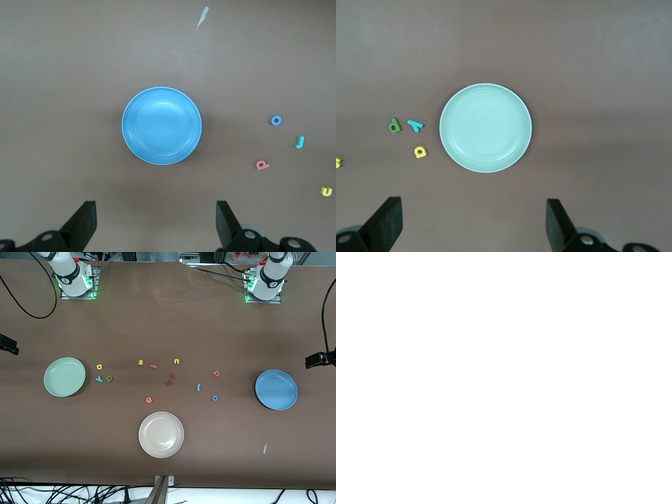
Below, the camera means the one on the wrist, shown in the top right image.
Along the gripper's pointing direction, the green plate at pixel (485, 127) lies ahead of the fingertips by 387 mm.
